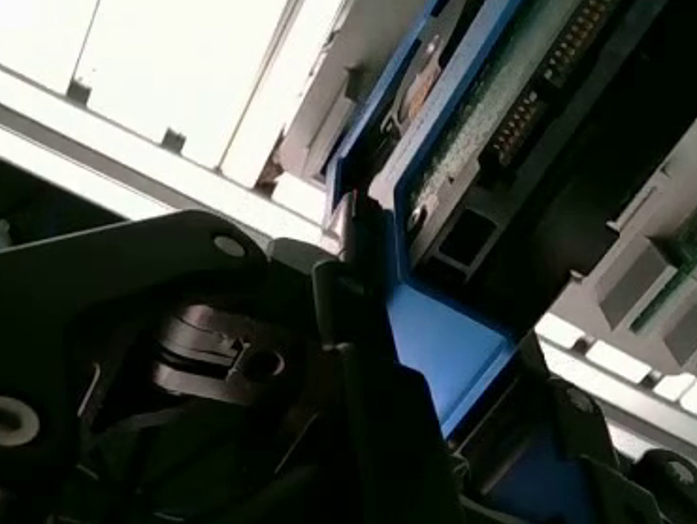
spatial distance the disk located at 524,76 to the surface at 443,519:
74 mm
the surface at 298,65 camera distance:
290 mm
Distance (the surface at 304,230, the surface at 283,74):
65 mm
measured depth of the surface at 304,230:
318 mm
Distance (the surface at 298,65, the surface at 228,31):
28 mm
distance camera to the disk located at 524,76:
120 mm
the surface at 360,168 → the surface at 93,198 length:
147 mm
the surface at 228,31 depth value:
285 mm
